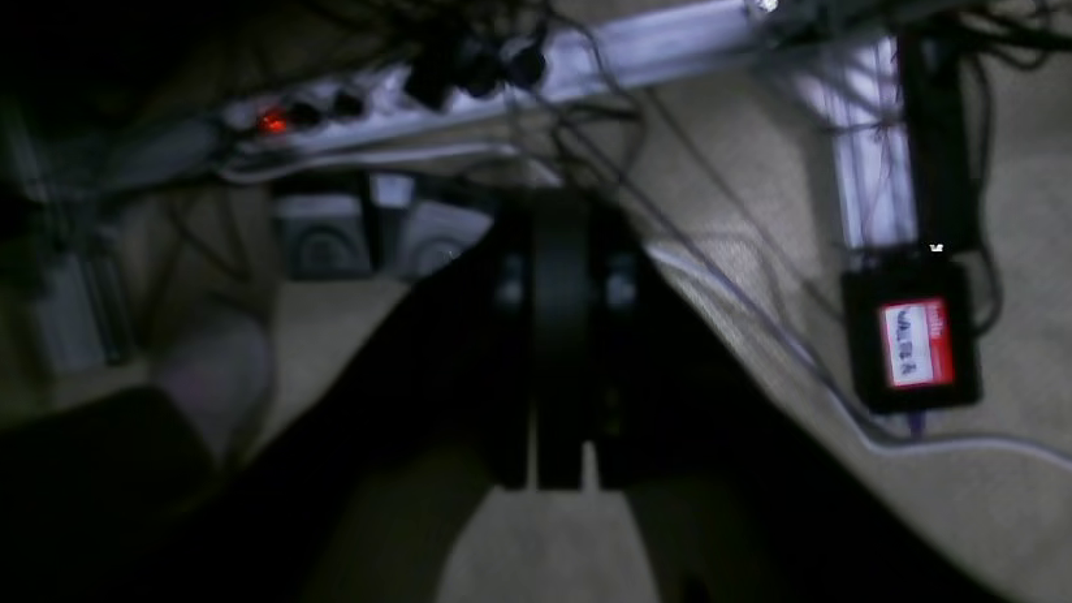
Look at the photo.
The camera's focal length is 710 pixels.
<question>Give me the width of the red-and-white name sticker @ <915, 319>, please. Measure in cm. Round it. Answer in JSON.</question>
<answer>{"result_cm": 6}</answer>
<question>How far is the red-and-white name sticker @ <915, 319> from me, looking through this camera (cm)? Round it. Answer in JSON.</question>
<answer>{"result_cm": 63}</answer>
